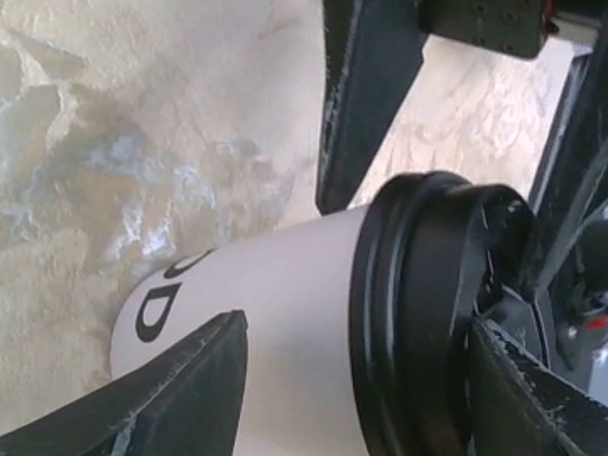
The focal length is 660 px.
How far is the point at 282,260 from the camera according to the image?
169 mm

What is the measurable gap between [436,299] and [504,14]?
4.24 inches

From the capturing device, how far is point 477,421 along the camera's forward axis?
0.126m

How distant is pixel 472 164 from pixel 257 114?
20.3cm

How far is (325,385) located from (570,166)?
0.256 ft

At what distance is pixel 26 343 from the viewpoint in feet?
0.648

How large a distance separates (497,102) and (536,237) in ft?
1.146

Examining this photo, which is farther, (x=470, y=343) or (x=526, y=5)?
(x=526, y=5)

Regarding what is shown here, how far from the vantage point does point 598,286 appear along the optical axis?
1.710 ft

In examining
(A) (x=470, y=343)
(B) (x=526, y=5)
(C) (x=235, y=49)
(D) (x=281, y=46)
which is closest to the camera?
(A) (x=470, y=343)

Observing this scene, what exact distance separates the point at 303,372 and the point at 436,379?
32mm

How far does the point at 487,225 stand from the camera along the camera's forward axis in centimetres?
15.1

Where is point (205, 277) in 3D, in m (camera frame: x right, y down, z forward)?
(-0.027, 0.014, 0.191)

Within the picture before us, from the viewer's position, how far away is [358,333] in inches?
5.41

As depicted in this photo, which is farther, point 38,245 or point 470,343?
point 38,245

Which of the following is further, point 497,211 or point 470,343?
point 497,211

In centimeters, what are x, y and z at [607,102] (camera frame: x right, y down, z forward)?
(7.0, -2.9, 14.5)

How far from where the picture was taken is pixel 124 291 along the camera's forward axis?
223mm

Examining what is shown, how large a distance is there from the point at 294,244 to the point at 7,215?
86mm

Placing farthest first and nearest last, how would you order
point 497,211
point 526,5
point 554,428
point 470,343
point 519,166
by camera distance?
point 519,166 → point 526,5 → point 497,211 → point 470,343 → point 554,428

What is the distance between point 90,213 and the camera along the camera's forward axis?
0.715ft

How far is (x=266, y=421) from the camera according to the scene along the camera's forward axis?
161 millimetres

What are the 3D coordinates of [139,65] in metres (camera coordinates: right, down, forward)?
(-0.057, -0.057, 0.240)
